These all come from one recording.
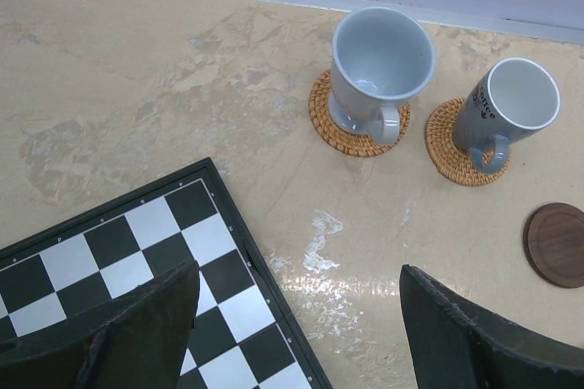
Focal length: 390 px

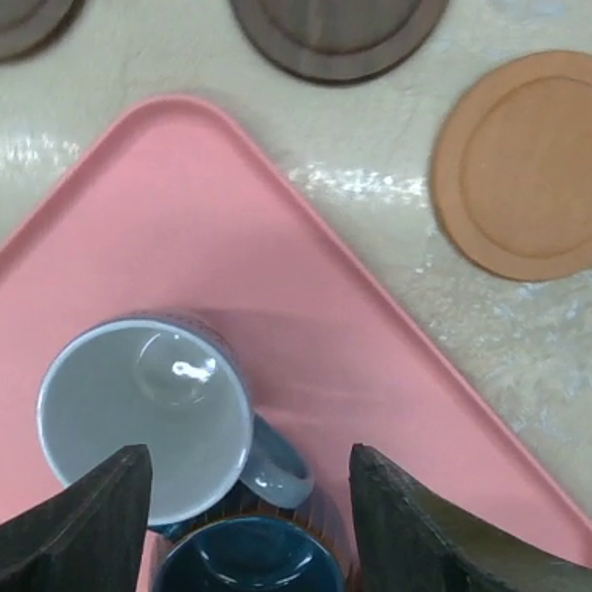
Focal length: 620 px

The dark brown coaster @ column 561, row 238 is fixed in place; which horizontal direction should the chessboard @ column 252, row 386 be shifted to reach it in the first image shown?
Right.
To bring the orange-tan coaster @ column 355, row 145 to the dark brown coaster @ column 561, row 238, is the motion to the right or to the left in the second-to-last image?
Right.
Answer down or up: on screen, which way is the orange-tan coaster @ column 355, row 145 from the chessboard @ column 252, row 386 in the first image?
Up.
